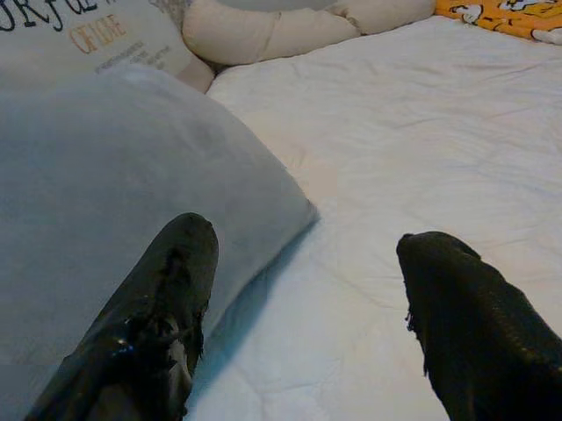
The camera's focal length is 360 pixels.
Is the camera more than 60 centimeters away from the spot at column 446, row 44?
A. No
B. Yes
B.
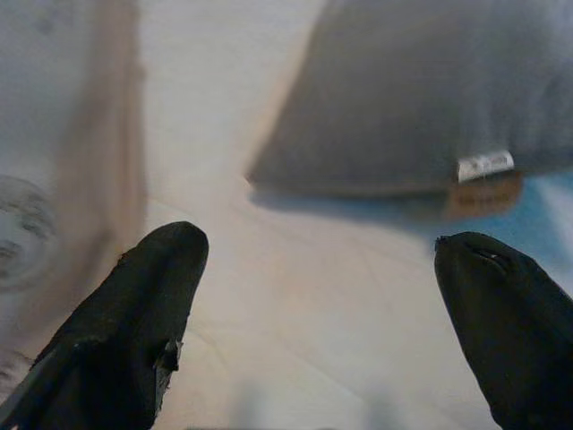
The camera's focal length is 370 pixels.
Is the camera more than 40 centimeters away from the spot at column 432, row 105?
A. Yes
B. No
B.
